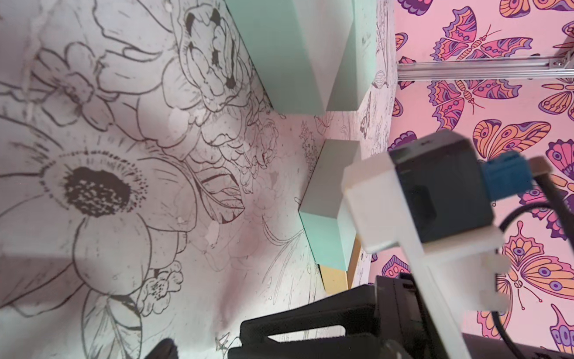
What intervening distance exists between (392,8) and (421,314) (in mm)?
728

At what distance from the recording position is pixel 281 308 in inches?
9.88

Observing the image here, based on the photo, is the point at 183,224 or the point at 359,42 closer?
the point at 183,224

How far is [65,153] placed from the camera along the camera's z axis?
0.284 feet

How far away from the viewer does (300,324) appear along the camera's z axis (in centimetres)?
15.7

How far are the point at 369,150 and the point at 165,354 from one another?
544 mm

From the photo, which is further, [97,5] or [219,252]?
[219,252]

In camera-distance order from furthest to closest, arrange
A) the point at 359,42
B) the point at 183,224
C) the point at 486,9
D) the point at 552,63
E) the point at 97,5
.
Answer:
the point at 552,63 → the point at 486,9 → the point at 359,42 → the point at 183,224 → the point at 97,5

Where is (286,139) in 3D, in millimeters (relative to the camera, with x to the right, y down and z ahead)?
(-1, -28, 226)

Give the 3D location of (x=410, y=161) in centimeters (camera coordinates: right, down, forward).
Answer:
(4.2, -0.5, 10.0)

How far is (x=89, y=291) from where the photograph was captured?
0.316 feet

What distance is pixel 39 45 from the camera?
7.9cm

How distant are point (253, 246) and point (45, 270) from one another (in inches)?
4.87

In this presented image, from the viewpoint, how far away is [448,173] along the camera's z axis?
98 millimetres

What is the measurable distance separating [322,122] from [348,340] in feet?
0.681

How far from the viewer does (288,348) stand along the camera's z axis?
0.138m

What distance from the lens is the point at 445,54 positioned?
0.845 metres

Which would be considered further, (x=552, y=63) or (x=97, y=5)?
(x=552, y=63)

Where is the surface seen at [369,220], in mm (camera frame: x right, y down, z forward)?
(30, 14, 107)

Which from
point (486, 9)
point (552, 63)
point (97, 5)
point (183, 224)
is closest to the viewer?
point (97, 5)

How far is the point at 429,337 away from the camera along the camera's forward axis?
13.1cm

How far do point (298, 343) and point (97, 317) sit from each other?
0.087 metres

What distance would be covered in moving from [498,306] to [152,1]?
0.172 m
